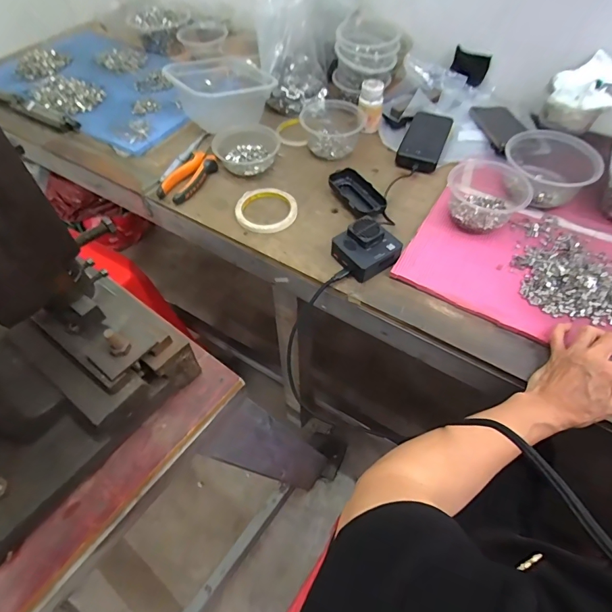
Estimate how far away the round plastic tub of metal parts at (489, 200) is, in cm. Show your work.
Edge pixels: (449, 195), (533, 195)
True size: about 12.9 cm
Apparent size = 533 - 449 = 84 px
Focal length: about 390 px
Distance = focal length * true size / apparent size = 390 * 12.9 / 84 = 59.9 cm
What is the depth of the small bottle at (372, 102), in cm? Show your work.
Edge pixels: (372, 78), (368, 133)
True size: about 10.5 cm
Apparent size = sqrt((372 - 368)^2 + (133 - 78)^2) = 55 px
Distance = focal length * true size / apparent size = 390 * 10.5 / 55 = 74.5 cm
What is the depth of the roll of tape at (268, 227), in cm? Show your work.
Edge pixels: (234, 211), (297, 210)
True size: about 10.2 cm
Apparent size = sqrt((297 - 234)^2 + (211 - 210)^2) = 63 px
Distance = focal length * true size / apparent size = 390 * 10.2 / 63 = 63.1 cm
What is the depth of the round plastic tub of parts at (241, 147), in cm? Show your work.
Edge pixels: (211, 146), (280, 146)
True size: about 12.1 cm
Apparent size = 280 - 211 = 69 px
Distance = focal length * true size / apparent size = 390 * 12.1 / 69 = 68.4 cm
